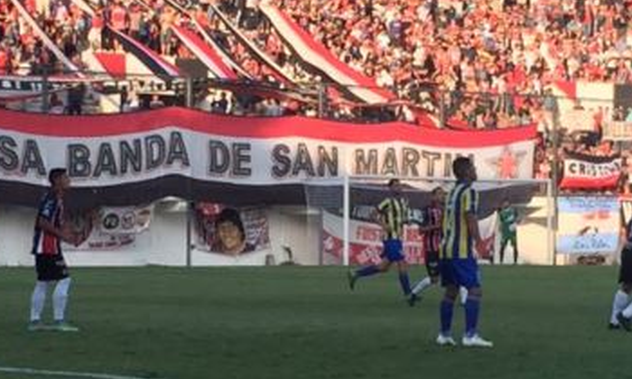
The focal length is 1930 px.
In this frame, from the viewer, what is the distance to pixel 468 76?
57.6 metres

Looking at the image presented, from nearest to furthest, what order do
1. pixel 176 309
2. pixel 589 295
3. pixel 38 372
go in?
1. pixel 38 372
2. pixel 176 309
3. pixel 589 295

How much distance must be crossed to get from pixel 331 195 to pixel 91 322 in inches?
1019

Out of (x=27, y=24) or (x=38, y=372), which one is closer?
(x=38, y=372)

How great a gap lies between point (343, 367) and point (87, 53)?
112ft

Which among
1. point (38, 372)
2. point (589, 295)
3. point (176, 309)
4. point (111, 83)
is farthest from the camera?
point (111, 83)

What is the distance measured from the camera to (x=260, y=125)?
4815 centimetres

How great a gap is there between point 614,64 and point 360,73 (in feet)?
36.2

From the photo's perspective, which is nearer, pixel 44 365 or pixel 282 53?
pixel 44 365

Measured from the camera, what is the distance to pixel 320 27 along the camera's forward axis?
56.6 meters

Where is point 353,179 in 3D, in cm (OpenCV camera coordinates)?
(94, -25, 4888)

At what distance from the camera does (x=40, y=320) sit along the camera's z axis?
22806 millimetres

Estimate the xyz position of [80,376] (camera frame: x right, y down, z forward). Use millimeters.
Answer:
(-1909, 1515, 15792)

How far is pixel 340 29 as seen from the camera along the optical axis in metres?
57.1

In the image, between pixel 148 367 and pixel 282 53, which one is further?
pixel 282 53

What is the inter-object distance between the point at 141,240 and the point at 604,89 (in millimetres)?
18918

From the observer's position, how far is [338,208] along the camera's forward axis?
160 ft

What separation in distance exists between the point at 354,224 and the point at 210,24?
8785 mm

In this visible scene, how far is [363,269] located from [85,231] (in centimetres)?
1592

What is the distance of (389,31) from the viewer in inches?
2287

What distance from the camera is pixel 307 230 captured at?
48.9 metres

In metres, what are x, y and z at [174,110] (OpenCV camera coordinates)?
(-3.44, -1.91, 47.17)

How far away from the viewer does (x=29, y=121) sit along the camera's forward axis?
45.2 m
